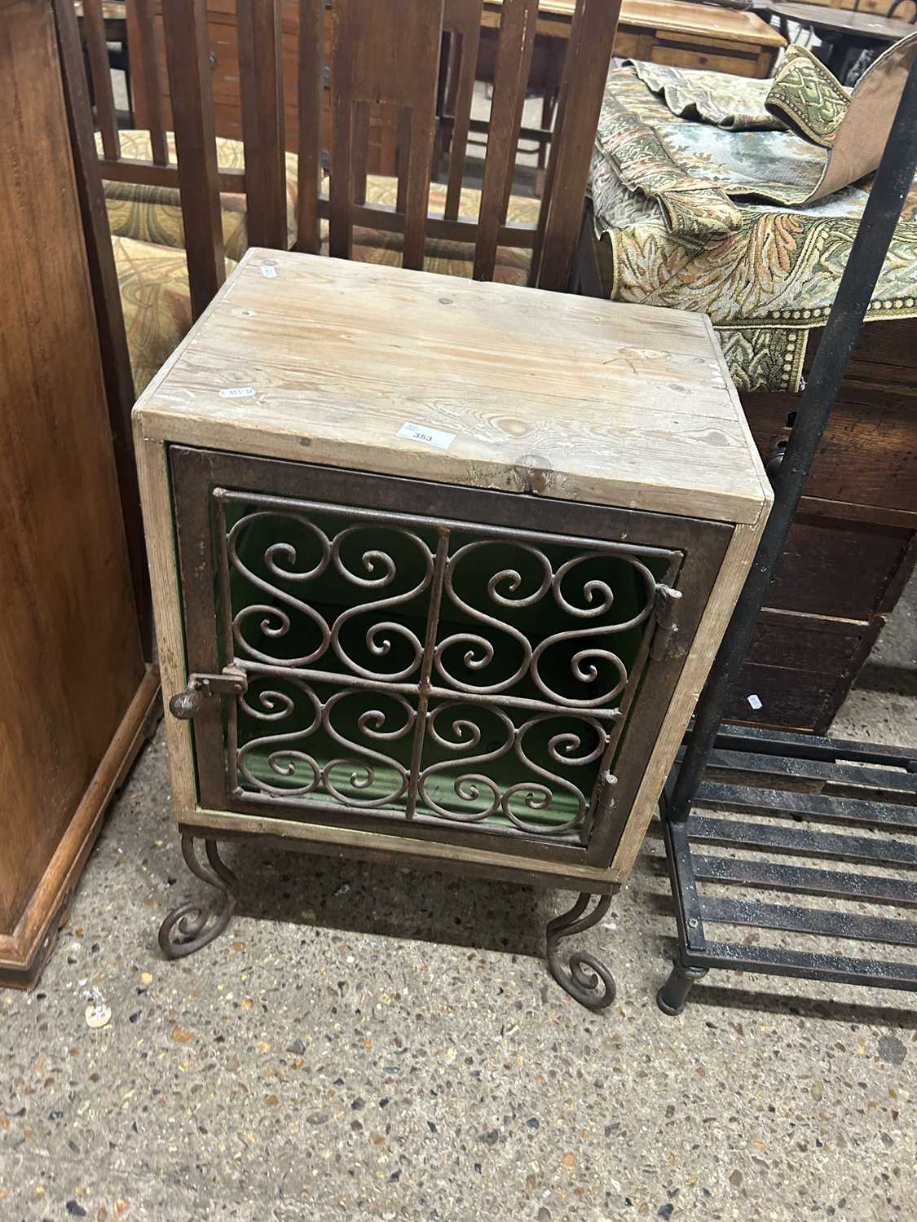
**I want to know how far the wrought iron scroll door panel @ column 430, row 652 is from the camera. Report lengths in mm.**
1004mm.

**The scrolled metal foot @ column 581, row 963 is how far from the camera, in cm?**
125.1cm.

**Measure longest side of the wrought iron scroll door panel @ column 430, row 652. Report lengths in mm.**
426mm.

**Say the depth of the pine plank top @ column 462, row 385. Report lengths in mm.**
994mm.

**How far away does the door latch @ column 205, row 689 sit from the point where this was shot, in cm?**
102.5cm.

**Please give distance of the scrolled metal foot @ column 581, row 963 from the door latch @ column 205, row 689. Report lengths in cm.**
49.2cm.

